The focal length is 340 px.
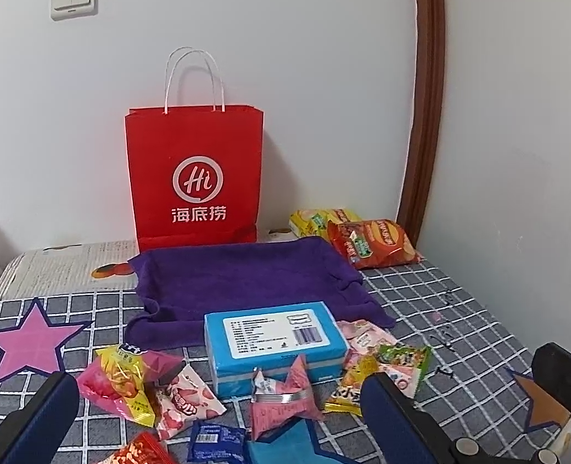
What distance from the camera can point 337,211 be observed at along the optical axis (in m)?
0.757

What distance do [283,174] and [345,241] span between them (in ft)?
0.709

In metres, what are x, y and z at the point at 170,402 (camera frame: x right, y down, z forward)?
(-0.116, 0.178, 0.305)

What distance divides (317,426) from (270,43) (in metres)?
0.666

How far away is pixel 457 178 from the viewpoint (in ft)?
2.514

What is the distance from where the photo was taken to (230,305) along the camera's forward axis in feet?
1.610

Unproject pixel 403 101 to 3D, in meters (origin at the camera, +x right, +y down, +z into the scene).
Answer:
(0.315, -0.341, 0.795)

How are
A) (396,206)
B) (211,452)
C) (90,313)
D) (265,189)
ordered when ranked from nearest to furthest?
(211,452) → (90,313) → (265,189) → (396,206)

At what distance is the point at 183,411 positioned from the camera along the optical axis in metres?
0.299

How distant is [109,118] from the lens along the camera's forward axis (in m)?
0.551

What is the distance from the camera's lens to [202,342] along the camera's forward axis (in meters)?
0.409

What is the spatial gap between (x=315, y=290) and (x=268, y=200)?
281mm

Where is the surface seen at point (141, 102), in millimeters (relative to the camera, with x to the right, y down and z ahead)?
(-259, -254, 566)

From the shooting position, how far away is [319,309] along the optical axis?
42.3 cm

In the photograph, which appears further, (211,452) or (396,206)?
(396,206)

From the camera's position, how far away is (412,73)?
2.528 ft

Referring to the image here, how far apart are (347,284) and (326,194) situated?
0.323 meters

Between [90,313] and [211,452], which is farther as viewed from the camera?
[90,313]

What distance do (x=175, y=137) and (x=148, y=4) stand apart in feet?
0.945

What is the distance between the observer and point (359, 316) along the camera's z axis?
1.551ft

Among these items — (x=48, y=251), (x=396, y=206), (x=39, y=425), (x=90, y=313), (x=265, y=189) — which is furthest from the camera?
(x=396, y=206)

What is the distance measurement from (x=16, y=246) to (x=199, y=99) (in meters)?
0.498

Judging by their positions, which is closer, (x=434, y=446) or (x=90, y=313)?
(x=434, y=446)
